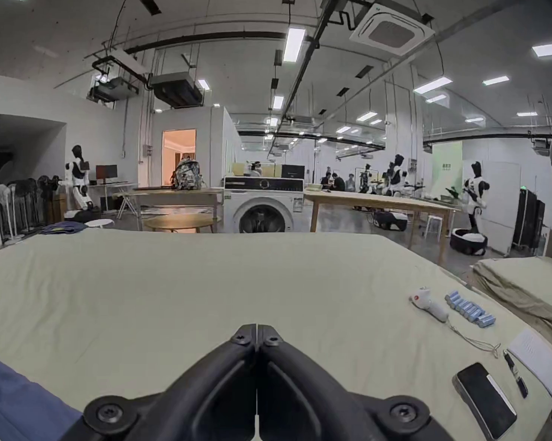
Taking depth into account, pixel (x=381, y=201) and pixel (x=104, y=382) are 1.89 m apart.
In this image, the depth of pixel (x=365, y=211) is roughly 6.54 m.
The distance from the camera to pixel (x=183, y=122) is 5.80 m.
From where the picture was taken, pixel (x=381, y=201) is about 1.64 m away.
